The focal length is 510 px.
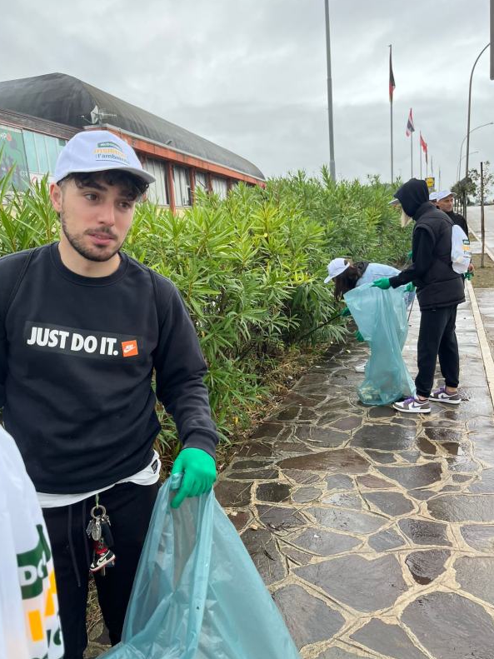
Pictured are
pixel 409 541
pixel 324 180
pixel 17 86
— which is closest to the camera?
pixel 409 541

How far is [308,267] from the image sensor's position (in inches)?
248

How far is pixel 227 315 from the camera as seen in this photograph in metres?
3.94

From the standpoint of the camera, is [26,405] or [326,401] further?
[326,401]

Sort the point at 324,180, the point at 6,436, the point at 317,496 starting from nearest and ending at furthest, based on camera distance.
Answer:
the point at 6,436, the point at 317,496, the point at 324,180

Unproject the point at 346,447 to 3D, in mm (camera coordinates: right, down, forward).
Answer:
(846, 1009, 4361)

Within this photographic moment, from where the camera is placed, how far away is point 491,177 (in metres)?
26.0

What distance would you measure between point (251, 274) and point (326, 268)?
2.42 m

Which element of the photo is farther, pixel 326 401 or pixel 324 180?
pixel 324 180

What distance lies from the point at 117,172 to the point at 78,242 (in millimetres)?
230

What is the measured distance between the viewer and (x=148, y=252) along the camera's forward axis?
3.36 m

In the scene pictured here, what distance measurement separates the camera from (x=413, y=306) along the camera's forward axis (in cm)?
1051

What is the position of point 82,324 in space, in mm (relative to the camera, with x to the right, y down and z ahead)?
(-466, -14, 1447)

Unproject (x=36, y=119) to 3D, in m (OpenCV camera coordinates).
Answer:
(-4.19, -4.17, 10.25)

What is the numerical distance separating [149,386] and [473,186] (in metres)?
26.9

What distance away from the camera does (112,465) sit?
1.51m

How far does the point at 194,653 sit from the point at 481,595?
6.09 feet

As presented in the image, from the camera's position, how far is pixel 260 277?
15.7 feet

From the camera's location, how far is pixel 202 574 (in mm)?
1389

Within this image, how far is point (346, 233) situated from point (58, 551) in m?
8.12

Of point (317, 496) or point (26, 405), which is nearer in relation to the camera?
point (26, 405)

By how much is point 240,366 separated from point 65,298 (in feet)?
11.8

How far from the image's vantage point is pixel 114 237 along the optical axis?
1.47 metres
